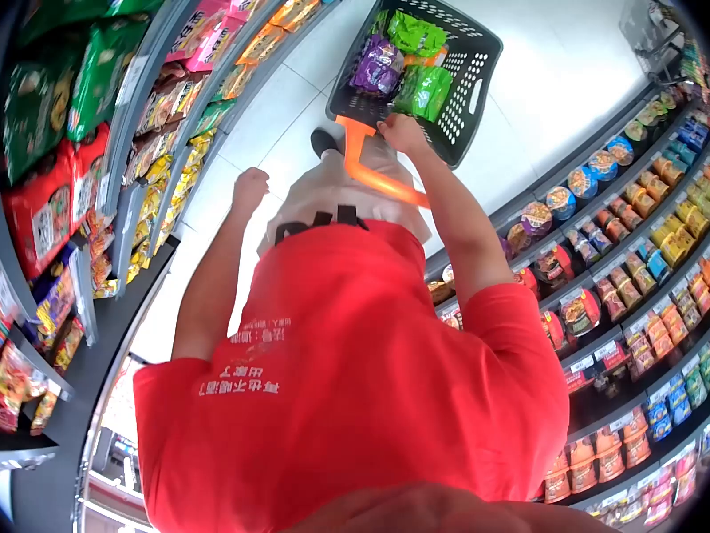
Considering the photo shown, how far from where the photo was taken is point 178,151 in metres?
0.744

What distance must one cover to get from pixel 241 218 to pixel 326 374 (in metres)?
0.351

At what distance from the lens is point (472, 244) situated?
1.189 ft

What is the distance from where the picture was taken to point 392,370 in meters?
0.215

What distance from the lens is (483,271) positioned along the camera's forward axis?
336mm

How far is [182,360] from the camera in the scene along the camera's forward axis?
0.831 ft

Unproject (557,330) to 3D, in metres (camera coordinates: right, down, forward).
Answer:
(0.842, 0.264, 0.876)

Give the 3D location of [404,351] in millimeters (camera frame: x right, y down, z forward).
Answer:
(45, 75, 232)

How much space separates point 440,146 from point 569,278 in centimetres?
90.6

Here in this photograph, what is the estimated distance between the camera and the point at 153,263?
4.391 ft

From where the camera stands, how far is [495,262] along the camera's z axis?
1.113ft

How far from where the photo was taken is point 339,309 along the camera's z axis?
293 mm

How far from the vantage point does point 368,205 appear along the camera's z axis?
56.7cm

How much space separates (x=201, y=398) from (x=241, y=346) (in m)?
0.088

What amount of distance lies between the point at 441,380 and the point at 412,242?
14.28 inches

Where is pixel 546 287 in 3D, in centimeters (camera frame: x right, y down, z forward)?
(111.1, 12.3, 129.7)

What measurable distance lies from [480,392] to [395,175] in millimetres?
492

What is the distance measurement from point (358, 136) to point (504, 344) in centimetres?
51.5
